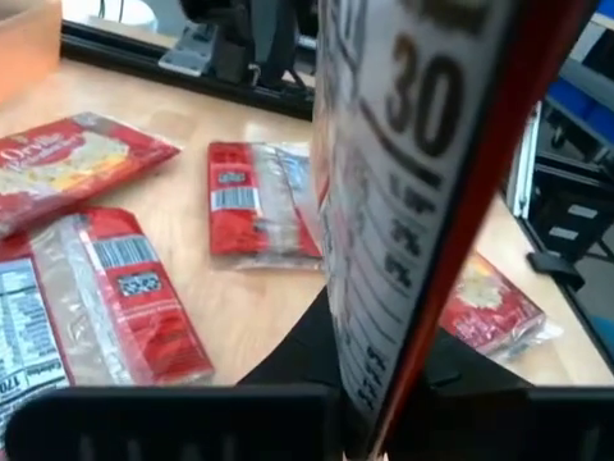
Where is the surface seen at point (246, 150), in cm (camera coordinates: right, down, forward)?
(-5.9, -7.8, 40.8)

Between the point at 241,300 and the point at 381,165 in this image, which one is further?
the point at 241,300

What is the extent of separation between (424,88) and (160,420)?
0.04 m

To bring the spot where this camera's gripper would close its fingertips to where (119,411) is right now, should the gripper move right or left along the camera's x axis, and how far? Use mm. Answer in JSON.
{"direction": "left", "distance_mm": 28}

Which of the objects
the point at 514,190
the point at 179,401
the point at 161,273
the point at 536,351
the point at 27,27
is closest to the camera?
the point at 179,401

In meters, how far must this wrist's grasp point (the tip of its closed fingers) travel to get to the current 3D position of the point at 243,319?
0.17

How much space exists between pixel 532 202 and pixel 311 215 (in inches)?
16.10

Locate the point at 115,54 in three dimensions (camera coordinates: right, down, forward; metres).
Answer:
(-0.224, -0.206, 0.489)

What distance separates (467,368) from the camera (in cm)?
6.2

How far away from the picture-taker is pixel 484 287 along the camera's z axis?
0.34 metres

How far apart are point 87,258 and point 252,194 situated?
137 millimetres

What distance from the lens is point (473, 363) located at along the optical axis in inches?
2.50

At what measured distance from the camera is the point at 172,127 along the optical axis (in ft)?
1.41

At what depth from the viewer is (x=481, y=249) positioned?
409 millimetres

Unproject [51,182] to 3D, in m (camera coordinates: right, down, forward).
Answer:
(-0.180, -0.034, 0.294)

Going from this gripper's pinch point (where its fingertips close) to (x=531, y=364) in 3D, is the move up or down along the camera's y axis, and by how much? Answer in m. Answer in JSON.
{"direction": "down", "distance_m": 0.080}

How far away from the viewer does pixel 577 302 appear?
1.251 feet

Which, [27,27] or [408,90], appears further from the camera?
[27,27]

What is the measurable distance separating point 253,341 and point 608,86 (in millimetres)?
2919

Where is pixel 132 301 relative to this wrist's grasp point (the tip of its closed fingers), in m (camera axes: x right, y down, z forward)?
(-0.115, 0.022, 0.136)

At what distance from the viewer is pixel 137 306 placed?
0.24 m

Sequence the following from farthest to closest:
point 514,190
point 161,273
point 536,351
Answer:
1. point 514,190
2. point 536,351
3. point 161,273

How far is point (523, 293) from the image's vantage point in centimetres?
34.6

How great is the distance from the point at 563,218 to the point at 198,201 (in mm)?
538

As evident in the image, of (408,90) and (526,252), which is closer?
(408,90)

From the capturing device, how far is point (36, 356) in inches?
8.25

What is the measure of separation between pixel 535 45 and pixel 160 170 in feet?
1.20
